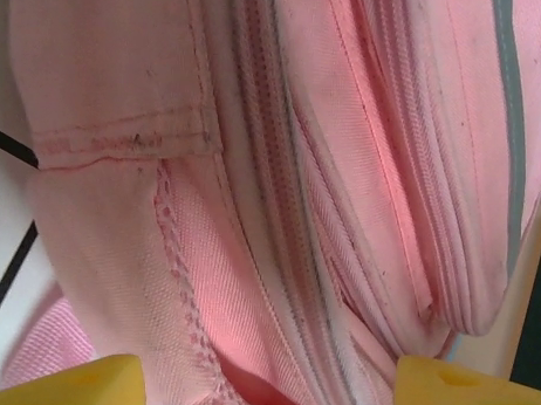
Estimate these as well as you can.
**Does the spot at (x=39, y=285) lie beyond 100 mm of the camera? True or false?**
true

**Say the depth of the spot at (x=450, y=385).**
Roughly 76 mm.

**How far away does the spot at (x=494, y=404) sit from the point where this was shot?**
Approximately 71 mm.

